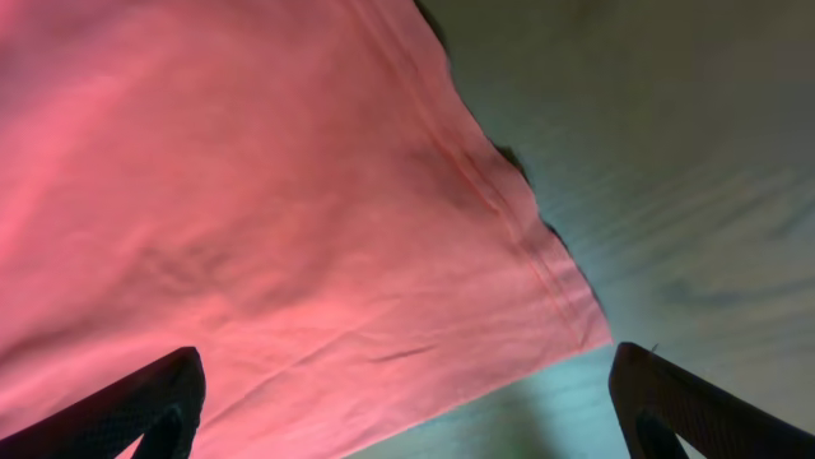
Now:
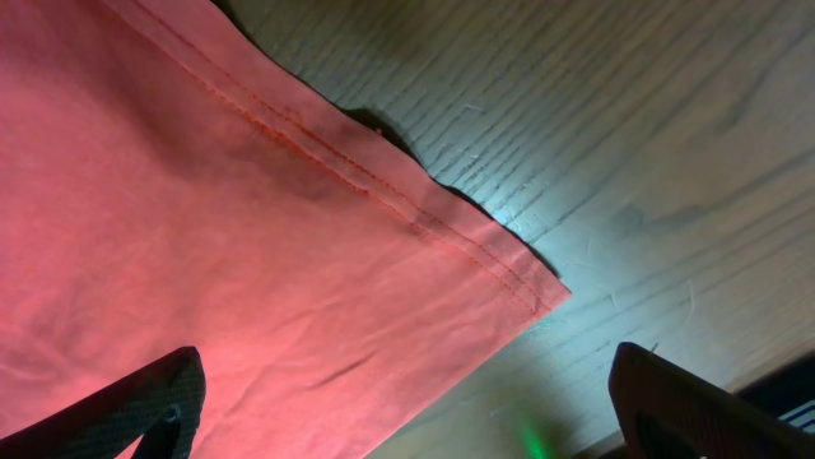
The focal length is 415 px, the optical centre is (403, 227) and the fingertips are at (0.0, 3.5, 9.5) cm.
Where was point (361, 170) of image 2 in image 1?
[497, 194]
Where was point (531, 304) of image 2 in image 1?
[579, 338]
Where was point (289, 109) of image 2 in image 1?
[460, 135]
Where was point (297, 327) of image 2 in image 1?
[387, 304]
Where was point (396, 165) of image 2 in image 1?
[518, 197]
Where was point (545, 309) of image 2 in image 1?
[588, 347]
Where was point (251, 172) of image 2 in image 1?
[423, 173]
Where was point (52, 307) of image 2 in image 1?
[211, 235]
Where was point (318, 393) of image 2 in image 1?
[377, 367]
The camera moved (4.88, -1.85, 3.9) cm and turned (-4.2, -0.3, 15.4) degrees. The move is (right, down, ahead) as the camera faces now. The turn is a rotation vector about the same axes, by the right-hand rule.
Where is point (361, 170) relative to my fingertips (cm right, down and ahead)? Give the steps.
In image 1: (497, 194)
Lens distortion: small
Corrected for the turn = (497, 194) rotated by (4.2, 0.3, -15.4) degrees = (484, 139)
Parallax in x = 484 - 361 = 123 px
Pixels from centre = 484 - 403 = 81 px
Depth = (focal length * move right - pixels from centre * move ahead) / parallax = (415 * 4.88 - 81 * 3.9) / 123 = (2025.2 - 315.9) / 123 = 1709.3 / 123 = 13.9 cm
Right of the camera = (x - centre x) * depth / focal length = (361 - 403) * 13.9 / 415 = -1.4 cm
Down from the camera = (y - centre y) * depth / focal length = (170 - 227) * 13.9 / 415 = -1.9 cm
From the fingertips = (right, down, depth) - fingertips = (-1.4, -1.9, 13.9) - (0.0, 3.5, 9.5) = (-1.4, -5.4, 4.4) cm
Is that point where the fingertips would close? no
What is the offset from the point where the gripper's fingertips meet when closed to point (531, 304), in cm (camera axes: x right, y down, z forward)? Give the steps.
In image 1: (579, 338)
Lens distortion: small
Corrected for the turn = (579, 338) rotated by (4.2, 0.3, -15.4) degrees = (598, 256)
Parallax in x = 598 - 531 = 67 px
Pixels from centre = 598 - 403 = 195 px
Depth = (focal length * move right - pixels from centre * move ahead) / parallax = (415 * 4.88 - 195 * 3.9) / 67 = (2025.2 - 760.5) / 67 = 1264.7 / 67 = 18.9 cm
Right of the camera = (x - centre x) * depth / focal length = (531 - 403) * 18.9 / 415 = 5.8 cm
Down from the camera = (y - centre y) * depth / focal length = (304 - 227) * 18.9 / 415 = 3.5 cm
From the fingertips = (right, down, depth) - fingertips = (5.8, 3.5, 18.9) - (0.0, 3.5, 9.5) = (5.8, 0.0, 9.4) cm
Is that point where the fingertips would close? no
